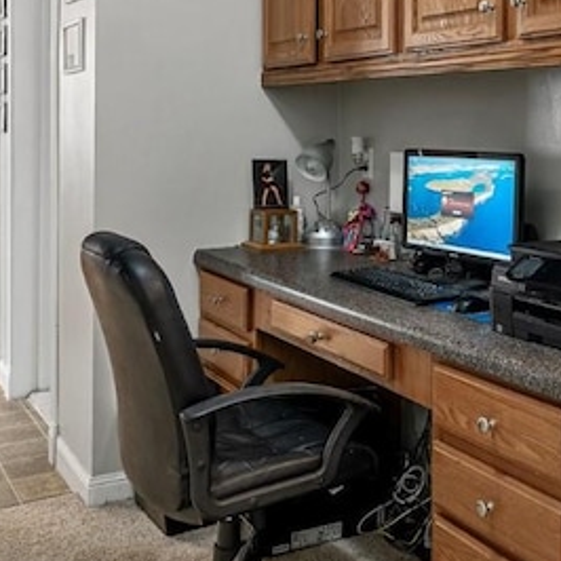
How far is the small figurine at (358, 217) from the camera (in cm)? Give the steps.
Endpoints: (362, 178), (357, 253)
Actual span ~ 26.6 cm
Span in pixels = sqrt((362 - 357)**2 + (253 - 178)**2) = 75 px
Focal length ~ 920 px
Distance from the camera = focal length * actual span / span in pixels = 920 * 26.6 / 75 = 326.3 cm
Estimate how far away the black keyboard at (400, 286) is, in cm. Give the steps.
Endpoints: (344, 267), (463, 300)
Actual span ~ 32.8 cm
Span in pixels = sqrt((463 - 344)**2 + (300 - 267)**2) = 123 px
Distance from the camera = focal length * actual span / span in pixels = 920 * 32.8 / 123 = 245.3 cm
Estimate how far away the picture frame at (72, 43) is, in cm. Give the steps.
Endpoints: (74, 20), (74, 74)
Actual span ~ 19.6 cm
Span in pixels = 74 - 20 = 54 px
Distance from the camera = focal length * actual span / span in pixels = 920 * 19.6 / 54 = 333.9 cm
